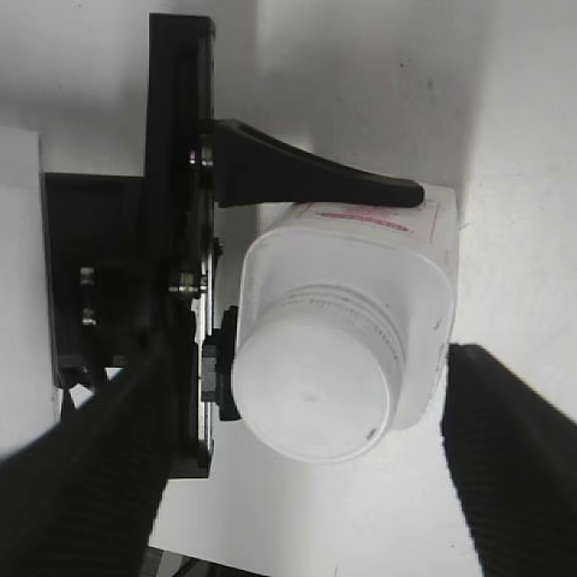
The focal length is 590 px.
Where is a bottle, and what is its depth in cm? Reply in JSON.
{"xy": [349, 285], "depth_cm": 14.2}
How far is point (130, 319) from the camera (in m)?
0.17
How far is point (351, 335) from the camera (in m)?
0.13
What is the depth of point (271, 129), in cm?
24.0
